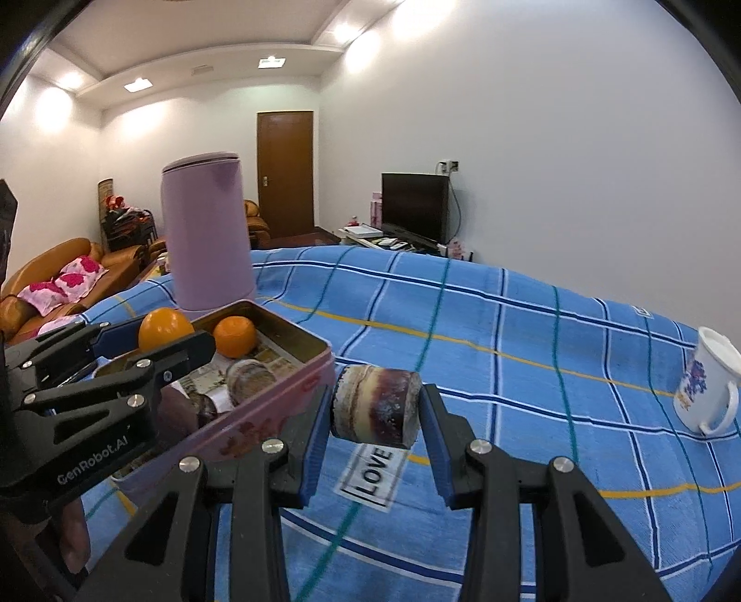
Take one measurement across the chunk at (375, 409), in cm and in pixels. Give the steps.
Actual size ≈ 3.2 cm
Opposite edges: (371, 444), (382, 367)
Size in the image = sqrt((382 - 371)^2 + (444 - 367)^2) = 78 px
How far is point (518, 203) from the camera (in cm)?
127.4
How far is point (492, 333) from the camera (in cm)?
31.7
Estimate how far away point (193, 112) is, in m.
2.643
